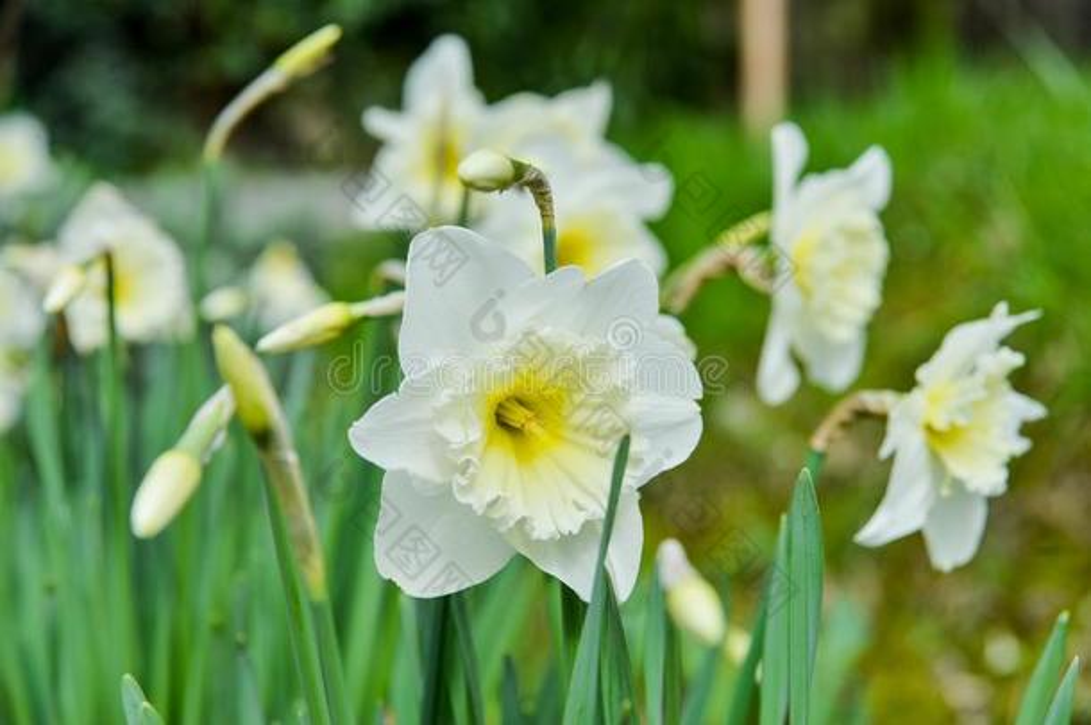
How far is the white petal near <433, 541> from where the picture was taken?
[A] 0.323 meters [B] 0.530 meters
-> B
Distance of the unopened bud near <689, 595> from the lens?
[A] 0.889 meters [B] 0.431 meters [C] 0.619 meters [D] 0.300 meters
-> C
Between the yellow center of flower near <546, 437> and pixel <544, 117>, which is at greater depth?
[A] the yellow center of flower near <546, 437> [B] pixel <544, 117>
-> B
how far away is pixel <659, 453> from the camera in this shot
[A] 0.979 meters [B] 0.538 meters
-> B
i need the depth for the flower bud near <247, 383>
[A] 0.493 meters [B] 0.064 meters [C] 0.249 meters [D] 0.126 meters
-> A
Check which of pixel <855, 219> and pixel <406, 192> is farther from the camera.
[A] pixel <406, 192> [B] pixel <855, 219>
-> A
How far is the flower bud near <247, 383> away from the yellow center of flower near <546, 437>?
[A] 0.065 meters [B] 0.135 meters [C] 0.093 meters
-> C
Estimate the true distance between the unopened bud near <689, 595> and the white petal near <433, 541>.
[A] 0.013 meters [B] 0.119 meters [C] 0.057 meters [D] 0.027 meters
-> B
